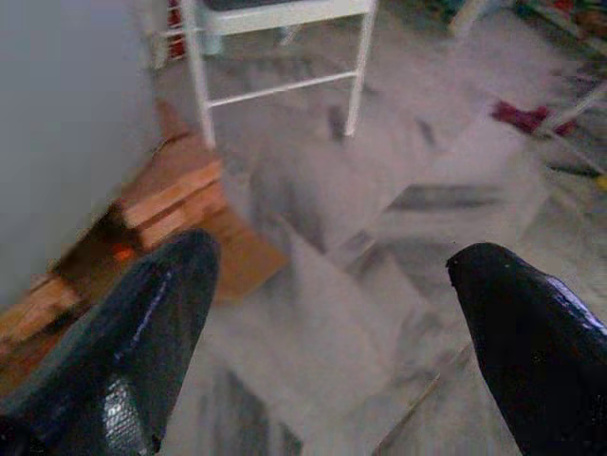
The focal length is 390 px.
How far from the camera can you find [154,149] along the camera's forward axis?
68.5cm

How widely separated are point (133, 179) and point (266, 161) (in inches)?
14.85

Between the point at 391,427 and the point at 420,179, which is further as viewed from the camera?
the point at 420,179

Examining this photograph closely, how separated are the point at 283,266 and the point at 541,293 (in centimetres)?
79.6

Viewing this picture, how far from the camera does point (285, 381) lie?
2.460 feet

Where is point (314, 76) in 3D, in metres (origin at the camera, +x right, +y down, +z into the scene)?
(0.033, -0.452, 1.167)

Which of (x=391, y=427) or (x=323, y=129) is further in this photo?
(x=323, y=129)

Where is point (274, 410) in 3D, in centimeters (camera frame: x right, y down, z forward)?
(-5.5, 35.1, 72.3)

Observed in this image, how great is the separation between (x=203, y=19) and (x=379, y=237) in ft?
1.951

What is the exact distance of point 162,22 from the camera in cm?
94.9

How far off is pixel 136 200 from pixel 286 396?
458 millimetres

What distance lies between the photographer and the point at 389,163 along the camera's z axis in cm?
105.3

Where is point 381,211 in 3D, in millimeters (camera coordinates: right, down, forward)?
(198, -34, 972)

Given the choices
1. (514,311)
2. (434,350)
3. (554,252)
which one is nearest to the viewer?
(514,311)

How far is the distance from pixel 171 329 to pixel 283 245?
0.808 meters

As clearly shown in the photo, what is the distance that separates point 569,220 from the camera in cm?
107.3

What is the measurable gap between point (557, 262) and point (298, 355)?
723mm

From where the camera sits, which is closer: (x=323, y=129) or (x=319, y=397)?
(x=319, y=397)

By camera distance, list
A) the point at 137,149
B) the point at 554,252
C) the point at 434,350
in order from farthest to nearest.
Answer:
the point at 554,252 > the point at 434,350 > the point at 137,149

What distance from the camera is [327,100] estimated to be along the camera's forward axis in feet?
3.695

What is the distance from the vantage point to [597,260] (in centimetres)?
101.9

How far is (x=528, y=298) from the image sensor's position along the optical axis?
0.236 feet

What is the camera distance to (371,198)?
985 millimetres
